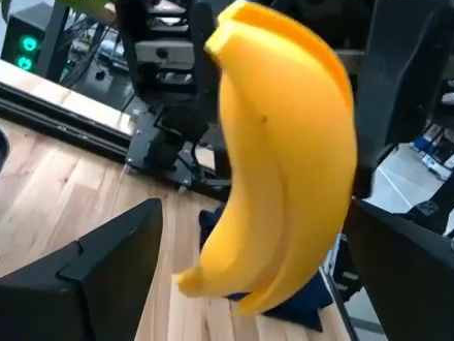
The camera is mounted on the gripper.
Distance, please: fingertips to the banana at (286, 88). Give it in centimetres.

Around 5.6 cm to the banana at (286, 88).

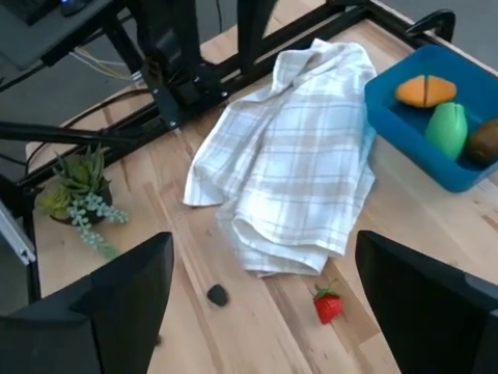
Distance, please: fingertips to the white checked cloth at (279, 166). Give it in centimetres.

Around 39.3 cm to the white checked cloth.

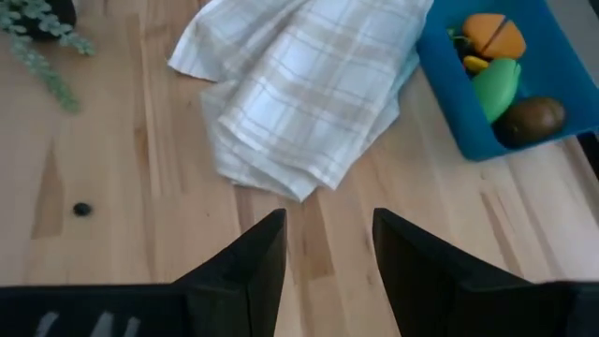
Distance, please: fingertips to the white checked cloth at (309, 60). Give it in centimetres.

Around 28.4 cm to the white checked cloth.

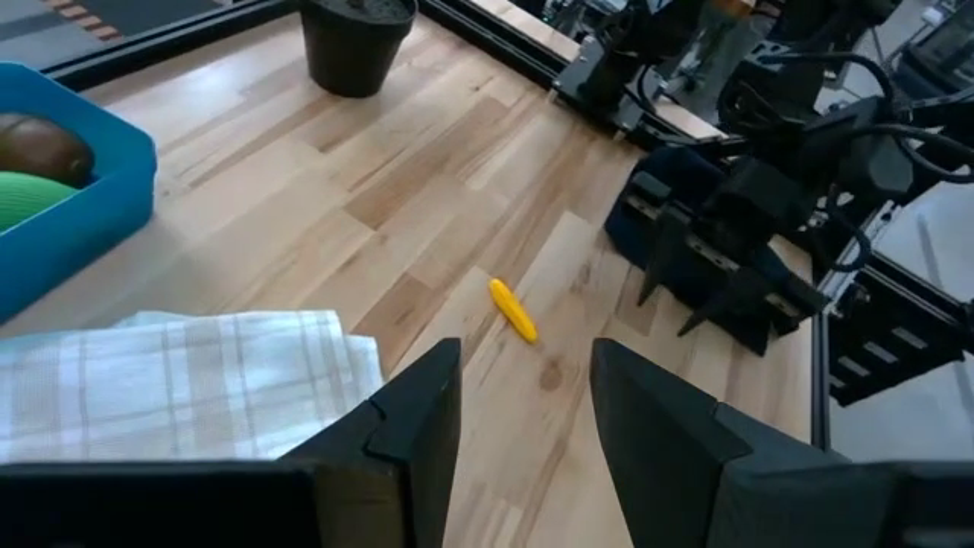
Distance, please: fingertips to the box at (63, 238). Give it in centimetres.

Around 34.0 cm to the box.

